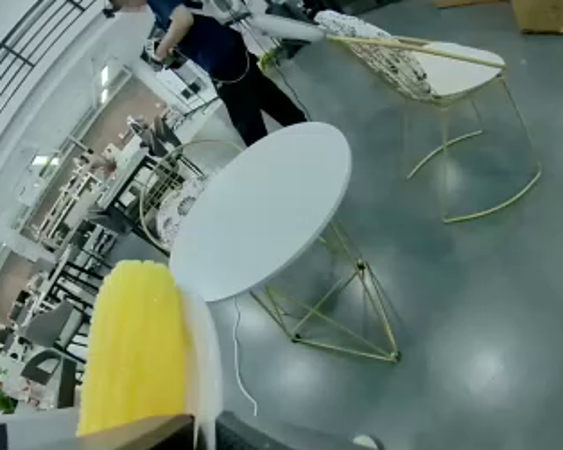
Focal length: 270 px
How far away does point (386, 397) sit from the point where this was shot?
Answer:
0.725 m
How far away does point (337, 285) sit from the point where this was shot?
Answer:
1.091 m
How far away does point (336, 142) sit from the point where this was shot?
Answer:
0.536 m
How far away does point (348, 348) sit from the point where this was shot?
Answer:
0.898 m
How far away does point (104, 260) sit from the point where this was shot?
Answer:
3.192 m
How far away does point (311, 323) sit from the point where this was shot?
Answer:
1.039 m
